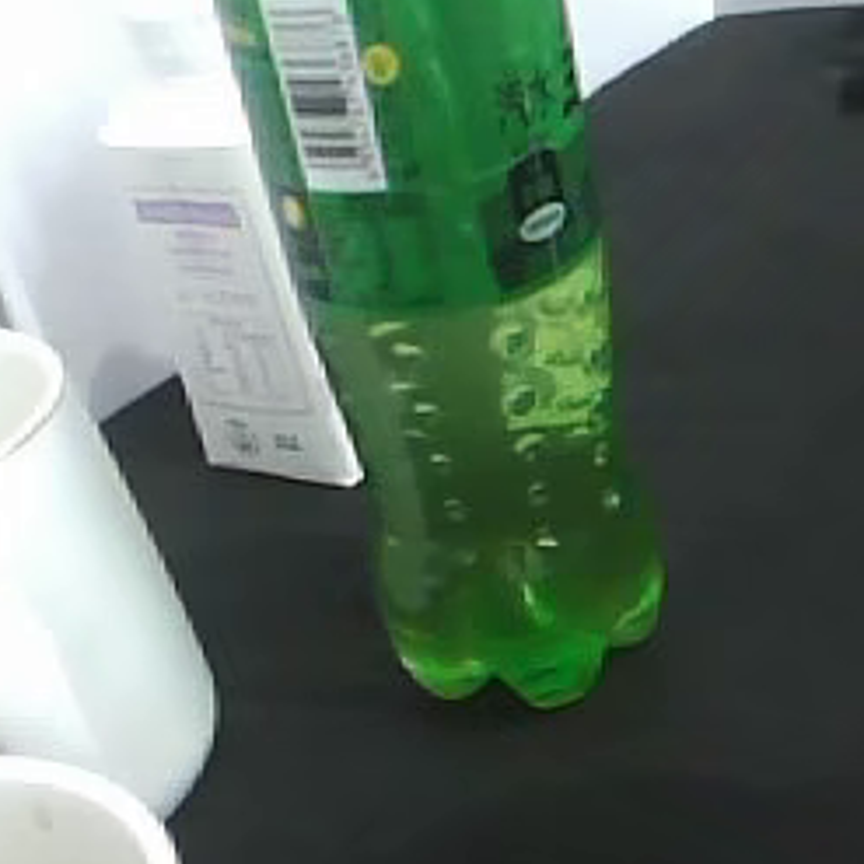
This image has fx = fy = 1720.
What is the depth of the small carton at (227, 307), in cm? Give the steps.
Actual span ≈ 10.2 cm
Endpoints: (154, 82), (283, 478)
Span in pixels = √((283 - 154)² + (478 - 82)²) = 416 px
Depth = focal length × actual span / span in pixels = 1720 × 10.2 / 416 = 42.2 cm
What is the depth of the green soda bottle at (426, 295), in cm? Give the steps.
Actual span ≈ 5.6 cm
Endpoints: (304, 317), (604, 265)
Span in pixels = √((604 - 304)² + (317 - 265)²) = 304 px
Depth = focal length × actual span / span in pixels = 1720 × 5.6 / 304 = 31.7 cm
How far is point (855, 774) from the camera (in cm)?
32.0
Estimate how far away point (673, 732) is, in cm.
33.9
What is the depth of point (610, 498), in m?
0.34
